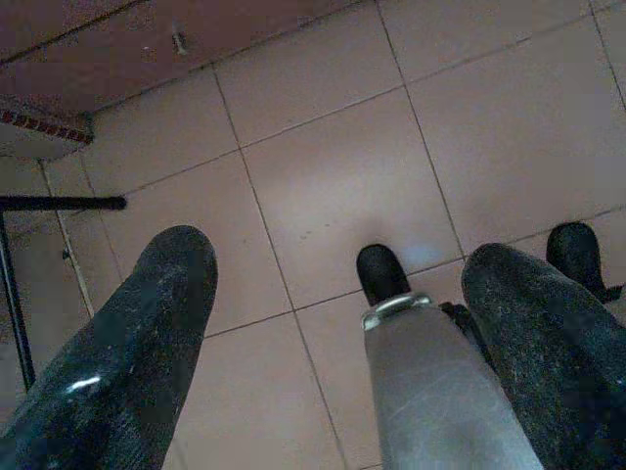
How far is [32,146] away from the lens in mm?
683

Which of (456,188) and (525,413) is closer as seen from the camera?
(525,413)

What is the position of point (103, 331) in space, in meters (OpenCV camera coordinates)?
(-0.033, 0.015, 0.061)

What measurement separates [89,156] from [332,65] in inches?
18.43

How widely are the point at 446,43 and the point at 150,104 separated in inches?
20.17

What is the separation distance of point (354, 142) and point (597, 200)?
384 millimetres

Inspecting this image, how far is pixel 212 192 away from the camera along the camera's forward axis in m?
0.693

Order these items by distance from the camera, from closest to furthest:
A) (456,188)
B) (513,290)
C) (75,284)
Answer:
1. (513,290)
2. (456,188)
3. (75,284)

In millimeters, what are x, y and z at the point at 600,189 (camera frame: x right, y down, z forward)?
(434, -69, 603)

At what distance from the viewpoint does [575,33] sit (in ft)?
1.968

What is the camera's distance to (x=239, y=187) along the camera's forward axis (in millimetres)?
686

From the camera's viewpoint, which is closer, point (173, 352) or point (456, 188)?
point (173, 352)

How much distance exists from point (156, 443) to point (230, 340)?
26.21 inches

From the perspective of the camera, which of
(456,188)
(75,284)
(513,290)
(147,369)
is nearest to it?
(147,369)

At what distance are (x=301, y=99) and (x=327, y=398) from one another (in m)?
0.509

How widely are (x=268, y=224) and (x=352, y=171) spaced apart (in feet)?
0.552

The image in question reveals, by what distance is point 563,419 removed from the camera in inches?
2.59

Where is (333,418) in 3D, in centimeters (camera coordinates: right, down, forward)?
(2.8, 31.8, 68.4)

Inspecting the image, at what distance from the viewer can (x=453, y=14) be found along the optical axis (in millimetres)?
622

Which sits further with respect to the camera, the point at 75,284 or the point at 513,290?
the point at 75,284

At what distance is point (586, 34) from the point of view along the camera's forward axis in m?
0.598

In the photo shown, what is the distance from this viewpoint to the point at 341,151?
65.7cm

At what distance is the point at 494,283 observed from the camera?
9.0cm
